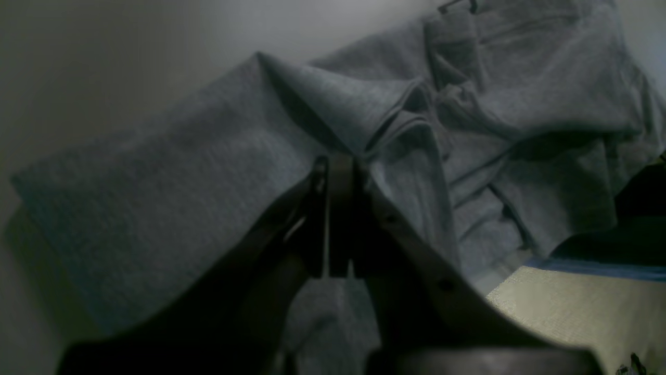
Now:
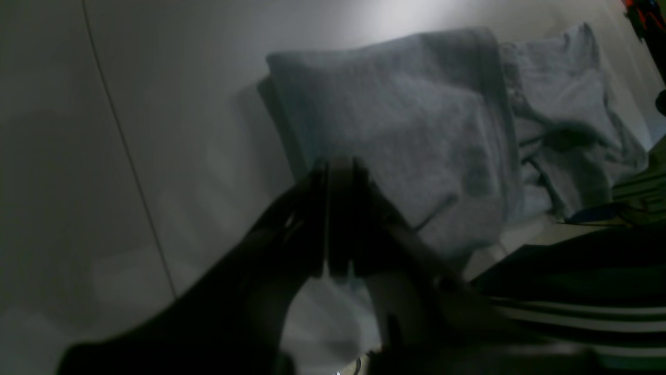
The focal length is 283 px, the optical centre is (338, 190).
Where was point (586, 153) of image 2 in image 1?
[580, 158]
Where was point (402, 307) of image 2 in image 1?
on the gripper
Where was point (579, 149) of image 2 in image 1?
[571, 153]
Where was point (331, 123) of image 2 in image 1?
[112, 265]
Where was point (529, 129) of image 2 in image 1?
[483, 149]
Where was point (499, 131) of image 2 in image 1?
[421, 176]
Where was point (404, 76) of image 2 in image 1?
[244, 139]
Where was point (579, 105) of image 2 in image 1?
[573, 85]
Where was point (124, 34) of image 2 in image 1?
out of view
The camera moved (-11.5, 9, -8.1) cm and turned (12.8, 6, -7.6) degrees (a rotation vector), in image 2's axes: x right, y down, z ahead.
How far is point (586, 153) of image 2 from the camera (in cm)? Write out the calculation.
In image 1: (580, 158)
Lens distortion: small
Without the rotation = (580, 158) rotated by (-12.8, -6, 7.6) degrees = (533, 250)
Parallax in y = 250 - 153 = 97 px
Pixels from centre = 250 - 190 = 60 px
Depth = (focal length * move down - pixels from centre * move ahead) / parallax = (283 * 9 - 60 * (-8.1)) / 97 = (2547 - (-486)) / 97 = 3033 / 97 = 31.3 cm
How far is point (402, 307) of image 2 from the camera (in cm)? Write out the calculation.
In image 1: it moves with the camera, so can't triangulate
Estimated depth ≈ 6.8 cm
